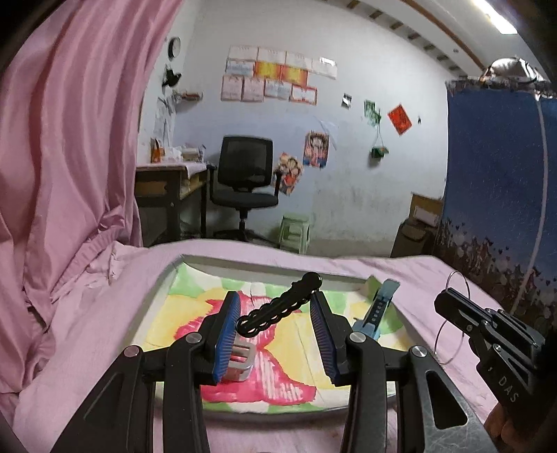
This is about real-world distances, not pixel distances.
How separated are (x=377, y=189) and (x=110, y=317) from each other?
2.589m

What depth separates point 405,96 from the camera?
188.9 centimetres

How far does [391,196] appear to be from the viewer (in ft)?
7.596

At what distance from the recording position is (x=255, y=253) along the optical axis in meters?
0.484

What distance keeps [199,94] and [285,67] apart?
896 mm

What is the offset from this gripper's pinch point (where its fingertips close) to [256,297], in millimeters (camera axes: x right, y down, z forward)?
(-28, 47, 185)

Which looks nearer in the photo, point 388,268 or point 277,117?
point 388,268

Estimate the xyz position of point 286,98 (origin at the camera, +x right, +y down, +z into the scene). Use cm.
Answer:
(10.6, -141.6, 175.2)

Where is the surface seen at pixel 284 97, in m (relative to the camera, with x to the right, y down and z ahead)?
(0.092, -1.420, 1.745)

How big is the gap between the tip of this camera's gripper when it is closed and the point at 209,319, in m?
0.050

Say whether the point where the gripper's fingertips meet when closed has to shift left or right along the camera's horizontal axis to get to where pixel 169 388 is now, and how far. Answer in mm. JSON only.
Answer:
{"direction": "left", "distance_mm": 33}

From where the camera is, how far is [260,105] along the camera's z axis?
5.707 feet

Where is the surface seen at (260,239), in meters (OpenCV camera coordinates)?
(-0.138, -0.033, 2.032)

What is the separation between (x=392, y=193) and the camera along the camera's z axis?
7.572ft

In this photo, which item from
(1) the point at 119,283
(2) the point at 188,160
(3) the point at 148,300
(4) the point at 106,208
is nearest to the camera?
(3) the point at 148,300

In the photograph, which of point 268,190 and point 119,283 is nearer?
point 119,283

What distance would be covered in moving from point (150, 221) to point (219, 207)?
756mm

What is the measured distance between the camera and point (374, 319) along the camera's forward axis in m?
0.239

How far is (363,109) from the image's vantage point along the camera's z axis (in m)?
1.898

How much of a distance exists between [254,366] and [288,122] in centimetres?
210.3

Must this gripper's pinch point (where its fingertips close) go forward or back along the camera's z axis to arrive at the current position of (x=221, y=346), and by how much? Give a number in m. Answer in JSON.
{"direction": "back", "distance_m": 0.054}

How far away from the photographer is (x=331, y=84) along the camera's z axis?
1.753 m

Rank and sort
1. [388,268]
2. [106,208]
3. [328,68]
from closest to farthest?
[388,268] < [106,208] < [328,68]

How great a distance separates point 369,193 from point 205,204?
5.826 ft

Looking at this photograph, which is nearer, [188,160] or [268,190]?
[188,160]

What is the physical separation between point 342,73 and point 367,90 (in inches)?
13.71

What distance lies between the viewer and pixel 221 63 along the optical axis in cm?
149.8
